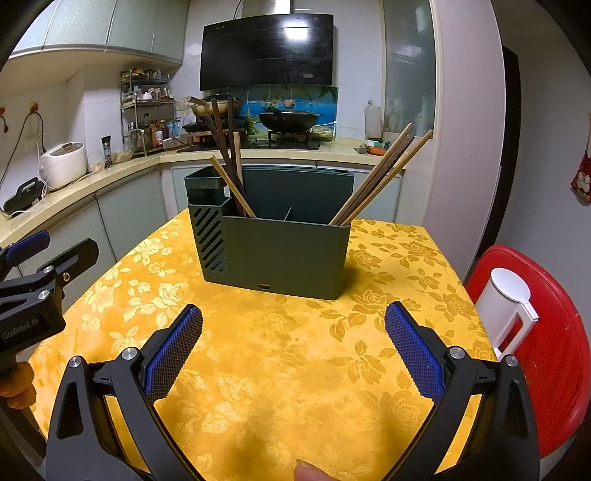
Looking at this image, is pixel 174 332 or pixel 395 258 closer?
pixel 174 332

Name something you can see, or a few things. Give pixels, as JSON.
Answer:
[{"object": "white container", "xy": [506, 310]}]

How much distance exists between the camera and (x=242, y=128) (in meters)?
1.261

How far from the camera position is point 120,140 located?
3.266ft

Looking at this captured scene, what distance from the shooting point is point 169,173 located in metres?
1.016

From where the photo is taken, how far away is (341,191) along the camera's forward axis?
0.275 metres

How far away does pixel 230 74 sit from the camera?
1.090m

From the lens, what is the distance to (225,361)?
21.7 cm

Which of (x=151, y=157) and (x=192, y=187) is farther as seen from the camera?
(x=151, y=157)

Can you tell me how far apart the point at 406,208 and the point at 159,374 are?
977 millimetres

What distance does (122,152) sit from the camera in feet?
3.174

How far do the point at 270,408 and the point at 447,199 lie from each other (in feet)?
2.614

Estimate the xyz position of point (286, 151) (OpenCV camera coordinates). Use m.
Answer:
(-0.031, -0.389, 0.916)

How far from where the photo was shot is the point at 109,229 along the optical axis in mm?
710

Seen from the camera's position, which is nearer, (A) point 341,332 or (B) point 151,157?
(A) point 341,332

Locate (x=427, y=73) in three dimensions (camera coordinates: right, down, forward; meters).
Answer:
(0.491, -0.622, 0.547)

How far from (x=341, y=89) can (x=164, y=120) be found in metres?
1.222

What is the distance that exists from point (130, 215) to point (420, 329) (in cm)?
111.4
